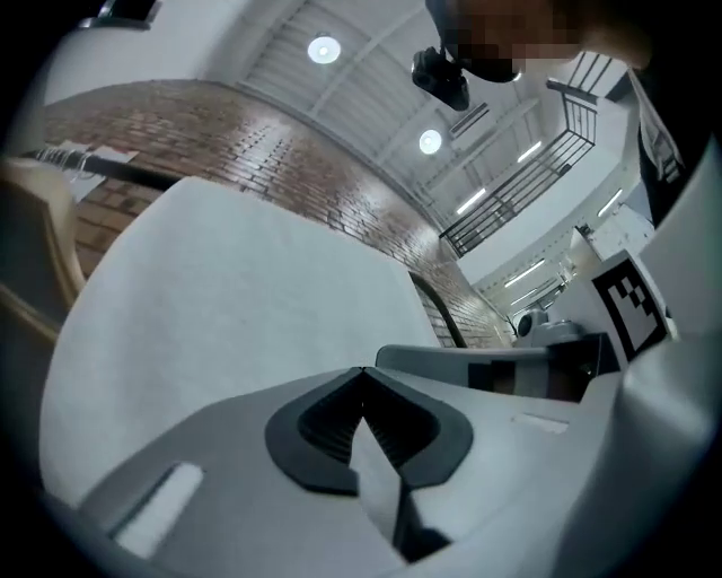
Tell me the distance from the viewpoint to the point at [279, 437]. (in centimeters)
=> 4.3 centimeters
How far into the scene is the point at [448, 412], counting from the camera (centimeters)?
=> 5.4 centimeters
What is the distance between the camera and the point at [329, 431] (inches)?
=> 2.9 inches
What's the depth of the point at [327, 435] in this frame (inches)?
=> 2.8 inches
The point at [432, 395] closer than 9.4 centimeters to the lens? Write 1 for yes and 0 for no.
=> 1
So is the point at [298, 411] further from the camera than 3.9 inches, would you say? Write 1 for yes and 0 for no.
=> 0
